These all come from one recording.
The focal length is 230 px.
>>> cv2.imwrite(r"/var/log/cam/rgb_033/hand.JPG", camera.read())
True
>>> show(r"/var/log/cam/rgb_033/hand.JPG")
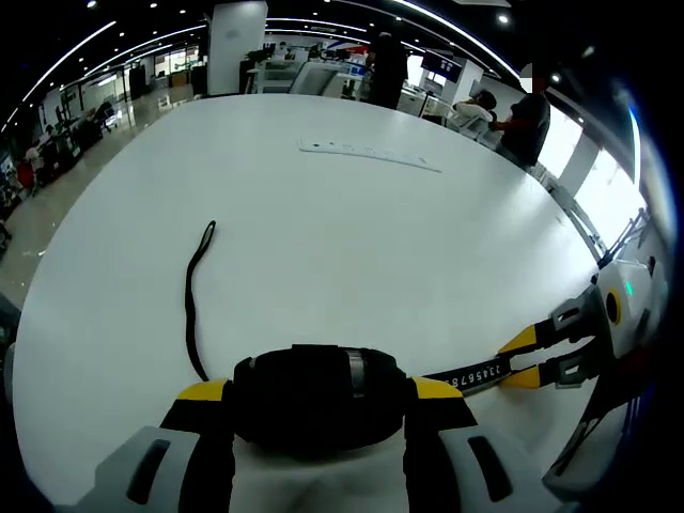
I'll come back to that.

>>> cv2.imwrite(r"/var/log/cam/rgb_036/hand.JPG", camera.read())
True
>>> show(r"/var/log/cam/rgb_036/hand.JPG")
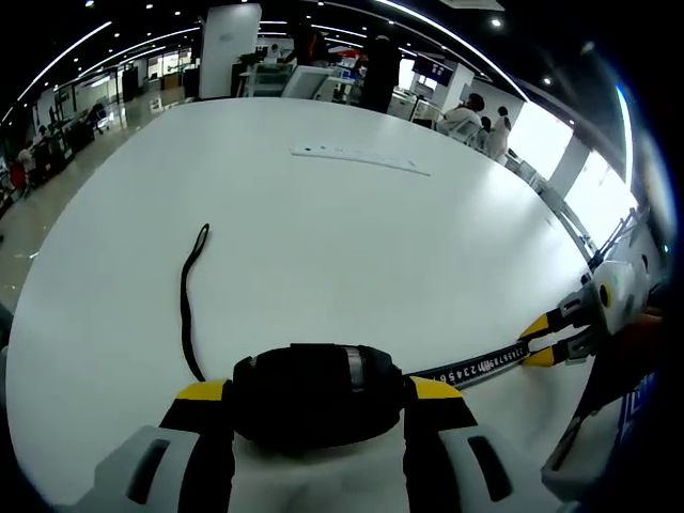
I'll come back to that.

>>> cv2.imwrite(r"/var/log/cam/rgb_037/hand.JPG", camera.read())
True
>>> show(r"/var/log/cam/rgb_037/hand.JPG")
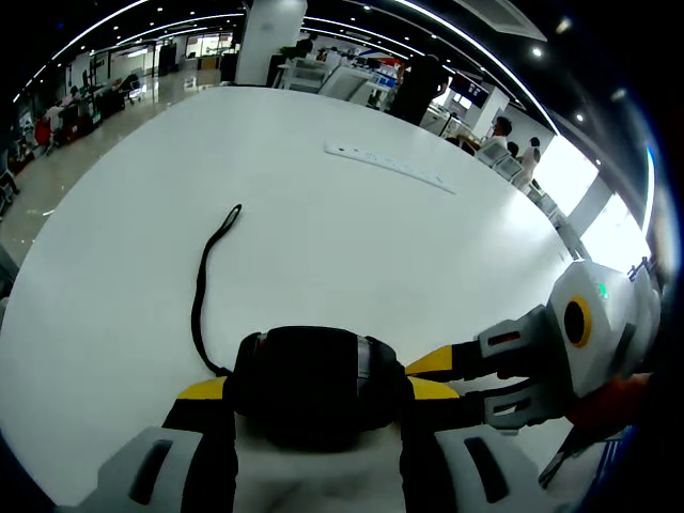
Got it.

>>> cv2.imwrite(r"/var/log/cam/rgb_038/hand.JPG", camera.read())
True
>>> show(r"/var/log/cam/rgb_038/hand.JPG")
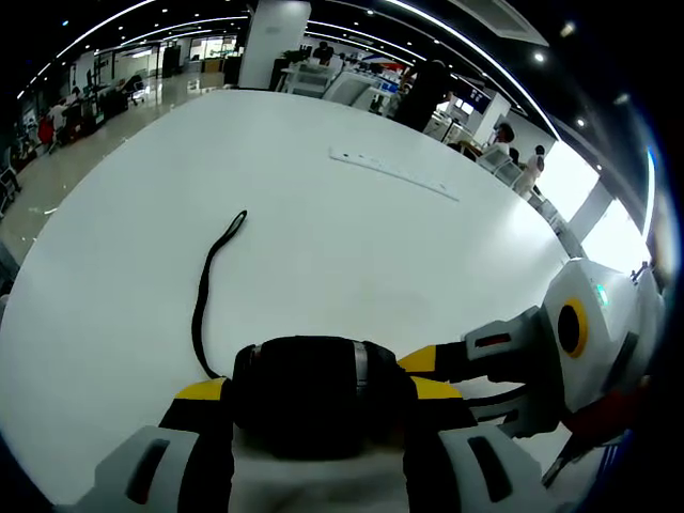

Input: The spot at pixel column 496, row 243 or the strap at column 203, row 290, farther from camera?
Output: the spot at pixel column 496, row 243
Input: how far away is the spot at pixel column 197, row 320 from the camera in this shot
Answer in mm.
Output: 150 mm
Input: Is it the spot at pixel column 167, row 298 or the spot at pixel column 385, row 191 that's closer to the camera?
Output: the spot at pixel column 167, row 298
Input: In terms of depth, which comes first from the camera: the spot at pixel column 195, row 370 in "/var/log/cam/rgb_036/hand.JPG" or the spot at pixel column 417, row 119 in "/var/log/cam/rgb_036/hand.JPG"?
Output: the spot at pixel column 195, row 370 in "/var/log/cam/rgb_036/hand.JPG"
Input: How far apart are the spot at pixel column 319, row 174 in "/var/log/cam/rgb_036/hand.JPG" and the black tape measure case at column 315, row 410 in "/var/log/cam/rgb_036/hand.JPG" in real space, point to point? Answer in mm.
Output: 323 mm
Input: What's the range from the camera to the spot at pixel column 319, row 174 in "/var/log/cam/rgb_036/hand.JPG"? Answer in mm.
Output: 326 mm
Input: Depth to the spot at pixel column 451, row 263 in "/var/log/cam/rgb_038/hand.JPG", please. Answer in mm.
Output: 281 mm
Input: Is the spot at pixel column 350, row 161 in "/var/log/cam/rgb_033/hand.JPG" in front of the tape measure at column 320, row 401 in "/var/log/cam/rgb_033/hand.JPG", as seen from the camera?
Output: no
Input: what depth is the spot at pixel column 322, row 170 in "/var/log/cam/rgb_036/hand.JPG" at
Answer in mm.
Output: 336 mm
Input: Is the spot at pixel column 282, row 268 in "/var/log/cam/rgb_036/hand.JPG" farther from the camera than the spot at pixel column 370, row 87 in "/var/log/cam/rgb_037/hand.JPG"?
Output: no
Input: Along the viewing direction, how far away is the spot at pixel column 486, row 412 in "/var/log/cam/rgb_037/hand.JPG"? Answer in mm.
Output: 101 mm
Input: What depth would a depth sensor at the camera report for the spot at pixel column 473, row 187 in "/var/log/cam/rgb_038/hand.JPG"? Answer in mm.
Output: 556 mm
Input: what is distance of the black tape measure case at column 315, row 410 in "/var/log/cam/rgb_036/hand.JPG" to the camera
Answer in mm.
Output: 73 mm
